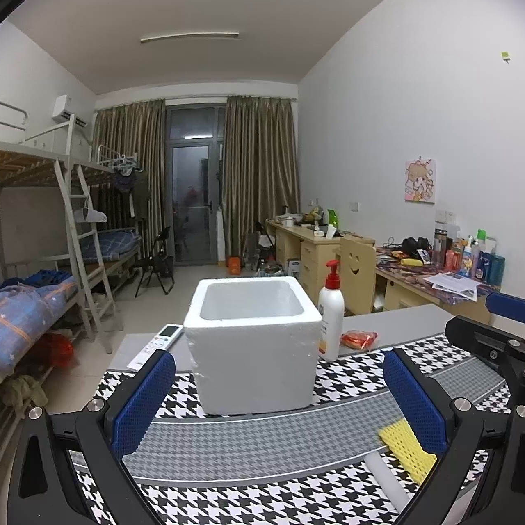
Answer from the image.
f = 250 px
The white foam box less wide than 9 centimetres? (yes/no) No
What's the depth to the white foam box (centimetres)? Roughly 29.7 centimetres
